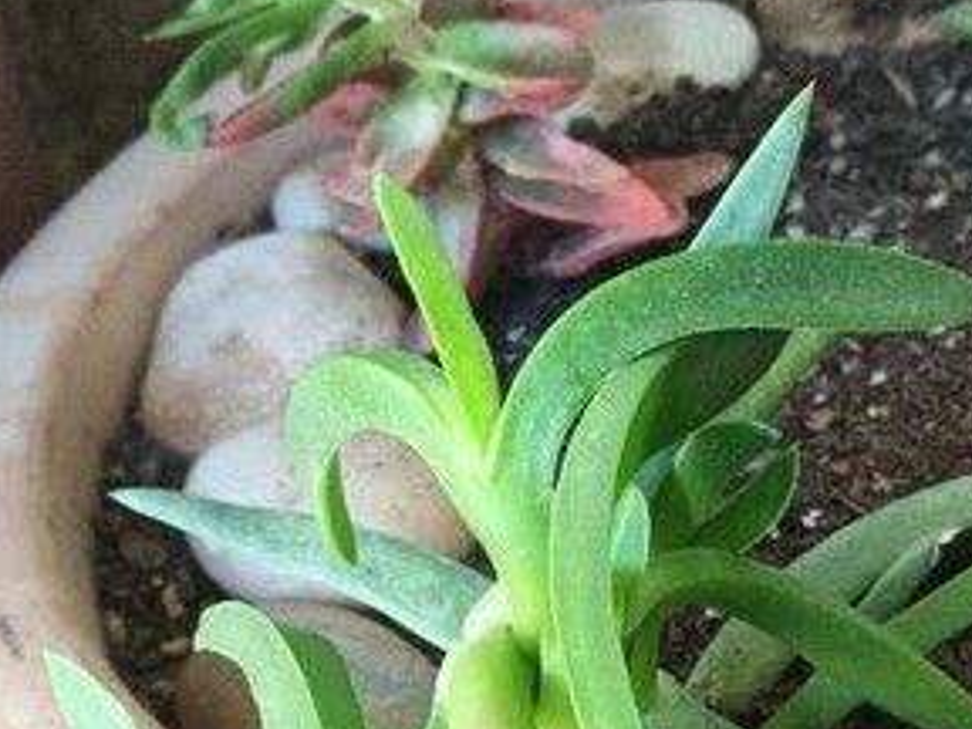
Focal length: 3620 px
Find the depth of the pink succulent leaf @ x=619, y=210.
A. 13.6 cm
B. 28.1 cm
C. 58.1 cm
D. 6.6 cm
C.
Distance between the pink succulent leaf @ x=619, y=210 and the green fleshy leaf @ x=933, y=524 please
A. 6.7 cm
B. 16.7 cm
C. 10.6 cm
C.
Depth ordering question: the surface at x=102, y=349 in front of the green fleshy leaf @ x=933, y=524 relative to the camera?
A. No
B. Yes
A.
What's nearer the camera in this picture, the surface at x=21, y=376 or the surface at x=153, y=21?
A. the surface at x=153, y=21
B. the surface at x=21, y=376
B.
